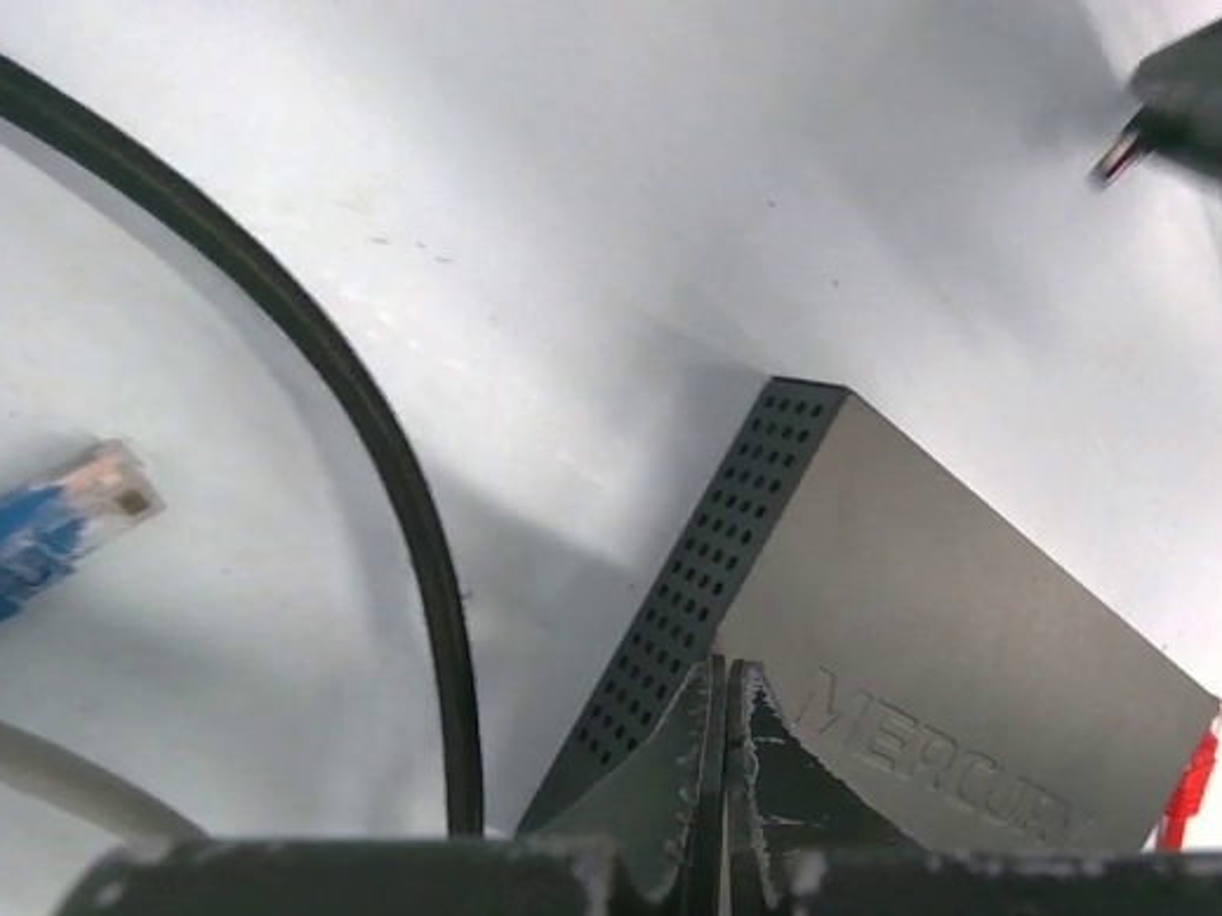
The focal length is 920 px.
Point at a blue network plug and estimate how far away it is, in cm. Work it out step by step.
Location: (55, 526)
Edges: (15, 488), (72, 568)
Span in pixels = sqrt((72 - 15)^2 + (568 - 488)^2) = 98 px
True span: about 1.2 cm
Distance from the camera = focal length * true span / span in pixels = 920 * 1.2 / 98 = 11.3 cm
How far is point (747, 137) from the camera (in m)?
0.160
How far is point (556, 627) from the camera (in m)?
0.163
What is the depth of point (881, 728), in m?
0.180
